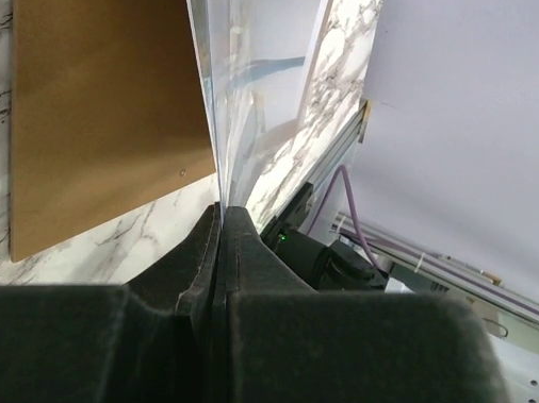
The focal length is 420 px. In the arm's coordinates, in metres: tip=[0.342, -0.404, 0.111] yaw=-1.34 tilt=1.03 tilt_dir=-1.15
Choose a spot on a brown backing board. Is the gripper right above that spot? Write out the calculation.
Brown backing board: pixel (109, 121)
Where the gripper would land: (66, 140)
Error right in the picture ~ 0.025 m
Error up in the picture ~ -0.005 m, after correcting for the viewing angle (in raw pixels, the point is above the landing spot)
Picture right, in the arm's axes = (cos(yaw), sin(yaw)) = (cos(-1.34), sin(-1.34)) = (0.229, -0.973)
Picture up, in the arm's axes = (-sin(yaw), cos(yaw)) = (0.973, 0.229)
Move = error right * picture right + error up * picture up = 0.025 * (0.229, -0.973) + (-0.005) * (0.973, 0.229) = (0.001, -0.025) m
Target = tip + move = (0.342, -0.404) + (0.001, -0.025) = (0.343, -0.429) m
Distance to move = sqrt(0.001**2 + (-0.025)**2) = 0.025 m
Lined up (within 0.02 m)? 0.025 >= 0.02, so no
